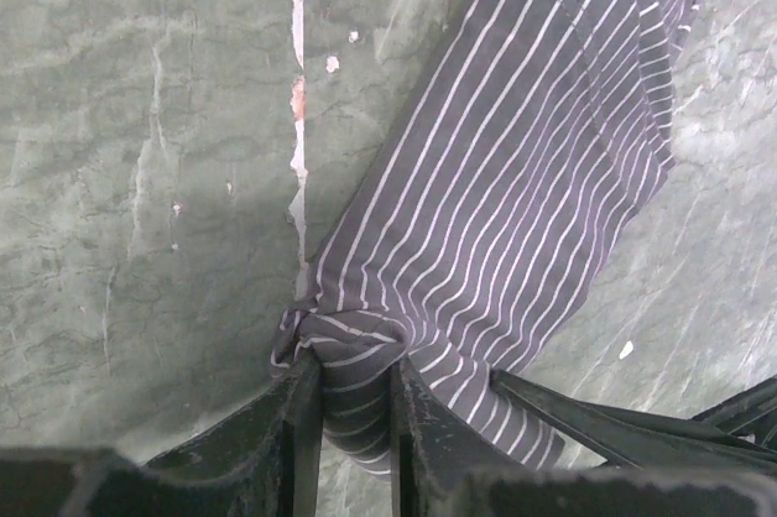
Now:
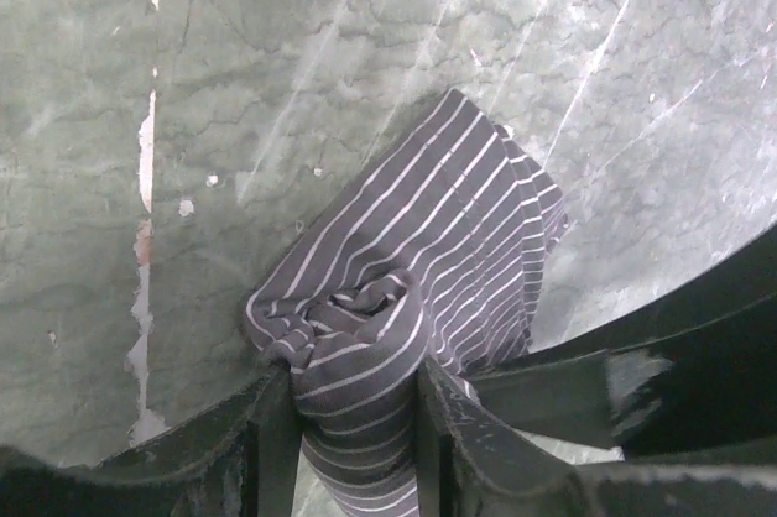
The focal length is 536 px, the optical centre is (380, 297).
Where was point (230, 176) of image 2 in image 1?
[369, 32]
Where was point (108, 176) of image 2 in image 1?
[267, 31]
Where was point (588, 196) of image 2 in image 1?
[714, 57]
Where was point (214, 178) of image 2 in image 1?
[355, 34]
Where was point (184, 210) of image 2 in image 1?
[331, 67]
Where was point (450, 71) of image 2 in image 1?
out of view
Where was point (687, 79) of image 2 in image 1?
out of view
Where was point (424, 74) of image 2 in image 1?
out of view
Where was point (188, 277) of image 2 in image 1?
[336, 134]
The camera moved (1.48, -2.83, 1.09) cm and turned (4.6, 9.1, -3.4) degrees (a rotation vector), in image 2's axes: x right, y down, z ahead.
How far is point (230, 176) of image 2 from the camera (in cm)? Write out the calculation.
Same point in image 1: (369, 32)
Lens distortion: small
With the camera's turn undone = (369, 32) rotated by (-4.6, -9.1, 3.4) degrees = (299, 78)
Shift in y = 78 − 176 = -98 px
Pixels from centre = 78 − 297 = -219 px
Depth = (focal length × move down − pixels from centre × move ahead) / shift = (536 × (-2.83) − (-219) × 1.09) / (-98) = (-1516.88 − (-238.71)) / (-98) = -1278.17 / (-98) = 13.0 cm
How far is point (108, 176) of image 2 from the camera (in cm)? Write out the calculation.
Same point in image 1: (267, 31)
Lens distortion: small
With the camera's turn undone = (267, 31) rotated by (-4.6, -9.1, 3.4) degrees = (195, 64)
Shift in y = 64 − 176 = -112 px
Pixels from centre = 64 − 297 = -233 px
Depth = (focal length × move down − pixels from centre × move ahead) / shift = (536 × (-2.83) − (-233) × 1.09) / (-112) = (-1516.88 − (-253.97)) / (-112) = -1262.91 / (-112) = 11.3 cm
